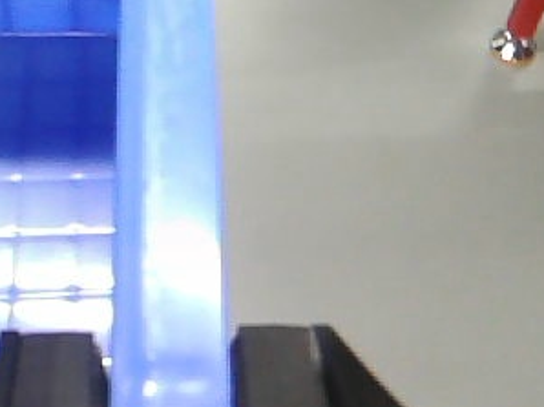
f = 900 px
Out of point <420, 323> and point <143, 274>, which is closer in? point <143, 274>
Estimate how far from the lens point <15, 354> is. around 0.10 metres
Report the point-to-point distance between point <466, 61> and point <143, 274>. around 1.66 metres
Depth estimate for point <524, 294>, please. around 1.43 metres
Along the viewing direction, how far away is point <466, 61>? around 1.69 metres
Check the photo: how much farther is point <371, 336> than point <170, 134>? around 1.28 metres
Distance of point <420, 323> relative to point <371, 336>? around 0.07 metres
